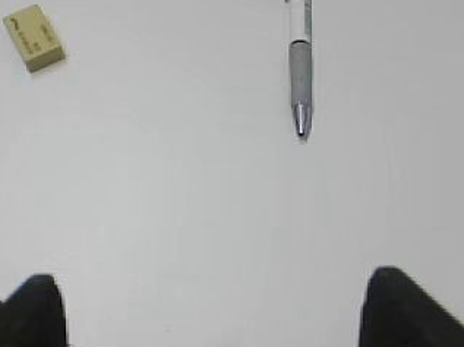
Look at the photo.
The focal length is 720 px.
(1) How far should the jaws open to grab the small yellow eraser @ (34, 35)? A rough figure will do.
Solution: 2 centimeters, roughly.
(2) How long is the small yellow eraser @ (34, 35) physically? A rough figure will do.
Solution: Estimated 3 centimeters.
